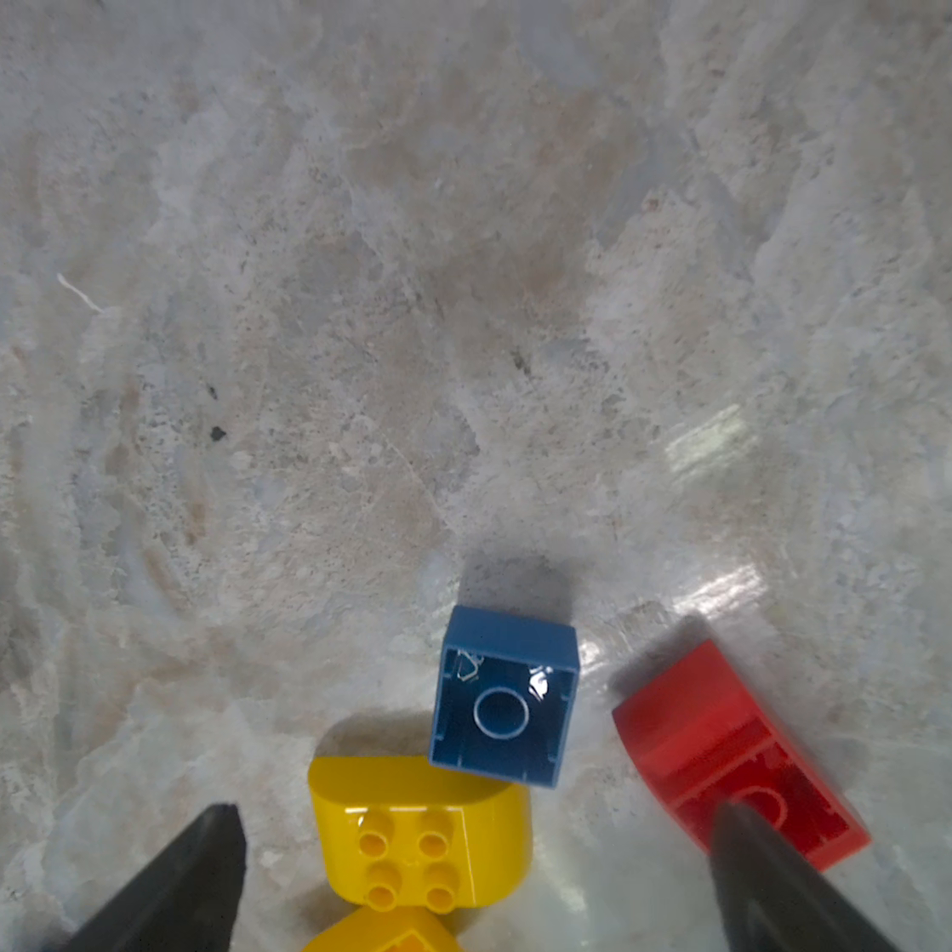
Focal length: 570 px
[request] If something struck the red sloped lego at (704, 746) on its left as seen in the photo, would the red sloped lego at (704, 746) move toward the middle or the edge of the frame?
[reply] the edge
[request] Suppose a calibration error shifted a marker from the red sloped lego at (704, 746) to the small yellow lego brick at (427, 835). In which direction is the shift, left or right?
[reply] left
